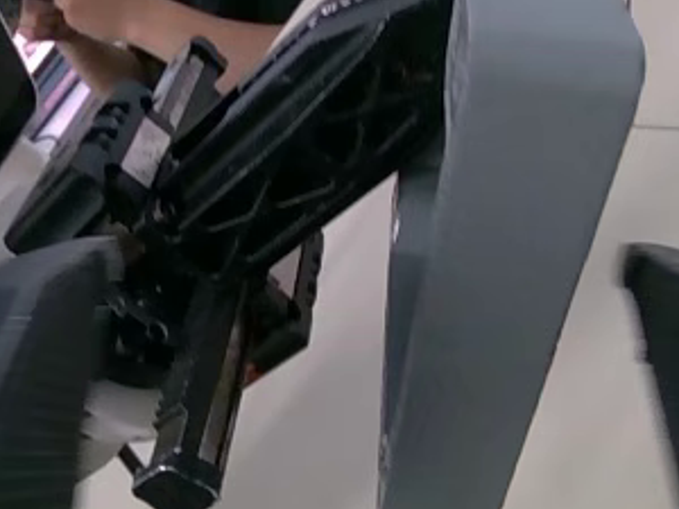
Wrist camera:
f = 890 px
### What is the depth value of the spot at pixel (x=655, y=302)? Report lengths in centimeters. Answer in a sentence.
Along the camera's viewing axis, the spot at pixel (x=655, y=302) is 9.6cm out.

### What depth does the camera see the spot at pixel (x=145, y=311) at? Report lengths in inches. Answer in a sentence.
Along the camera's viewing axis, the spot at pixel (x=145, y=311) is 6.2in out.

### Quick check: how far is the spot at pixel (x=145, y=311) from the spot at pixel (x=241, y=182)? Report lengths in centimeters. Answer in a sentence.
Measured in 3D, the distance from the spot at pixel (x=145, y=311) to the spot at pixel (x=241, y=182) is 3.8cm.

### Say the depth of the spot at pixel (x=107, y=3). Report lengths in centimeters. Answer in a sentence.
From the lens, the spot at pixel (x=107, y=3) is about 89.5cm away.

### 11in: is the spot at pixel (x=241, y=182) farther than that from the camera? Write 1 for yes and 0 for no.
0

